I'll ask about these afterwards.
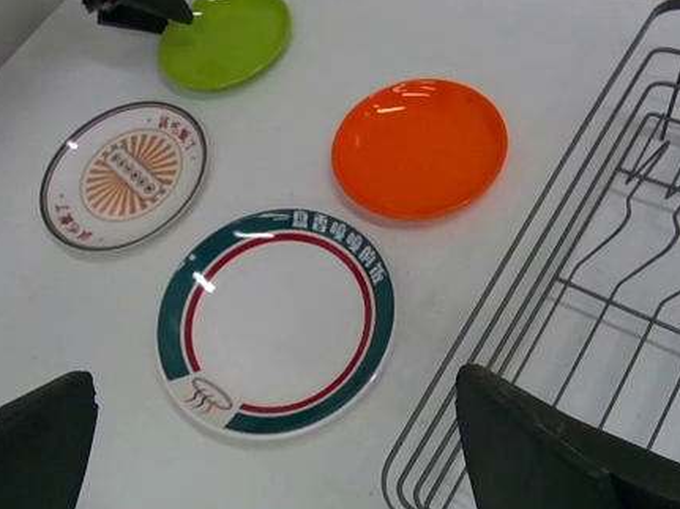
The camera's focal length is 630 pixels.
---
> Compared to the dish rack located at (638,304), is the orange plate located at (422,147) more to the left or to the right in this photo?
left
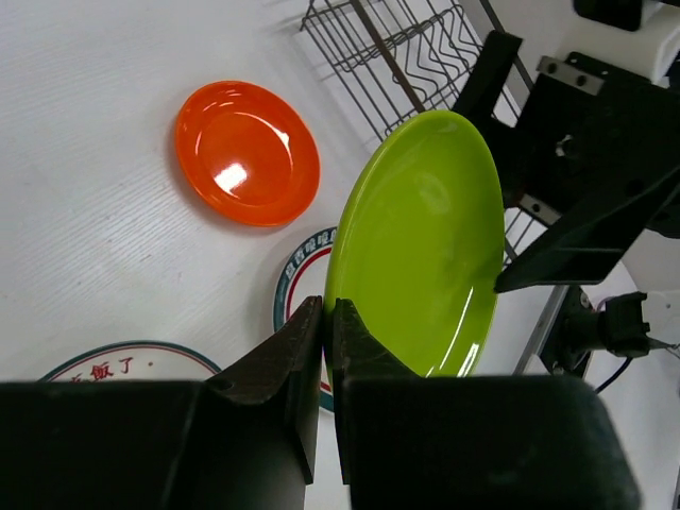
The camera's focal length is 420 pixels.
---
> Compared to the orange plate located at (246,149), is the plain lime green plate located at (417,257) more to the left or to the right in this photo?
right
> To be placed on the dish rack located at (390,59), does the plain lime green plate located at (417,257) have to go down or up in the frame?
up
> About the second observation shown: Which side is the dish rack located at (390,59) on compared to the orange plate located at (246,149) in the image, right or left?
right
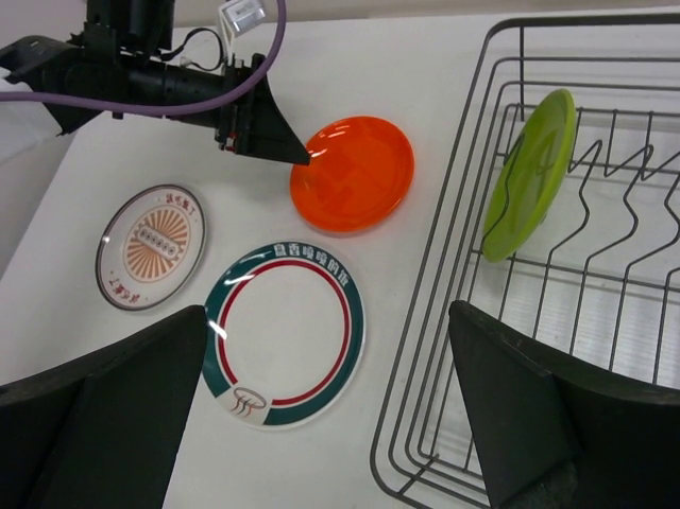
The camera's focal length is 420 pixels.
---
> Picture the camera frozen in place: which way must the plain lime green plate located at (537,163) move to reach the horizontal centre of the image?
left
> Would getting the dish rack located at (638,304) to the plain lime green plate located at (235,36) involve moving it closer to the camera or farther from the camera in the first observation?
farther
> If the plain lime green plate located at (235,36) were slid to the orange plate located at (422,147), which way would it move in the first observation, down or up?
down
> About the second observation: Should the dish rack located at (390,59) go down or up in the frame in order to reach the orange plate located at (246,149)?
down
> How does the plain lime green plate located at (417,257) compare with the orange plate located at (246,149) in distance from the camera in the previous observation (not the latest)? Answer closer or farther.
closer
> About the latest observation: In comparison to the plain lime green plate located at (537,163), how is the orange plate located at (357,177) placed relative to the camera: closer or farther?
farther
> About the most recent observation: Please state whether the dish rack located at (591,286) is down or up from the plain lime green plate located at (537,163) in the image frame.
down
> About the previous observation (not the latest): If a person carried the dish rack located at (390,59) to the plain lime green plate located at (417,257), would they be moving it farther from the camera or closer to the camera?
closer
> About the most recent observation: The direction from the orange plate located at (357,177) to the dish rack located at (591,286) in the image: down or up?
down
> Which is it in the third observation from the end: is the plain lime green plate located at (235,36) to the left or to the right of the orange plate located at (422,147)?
left
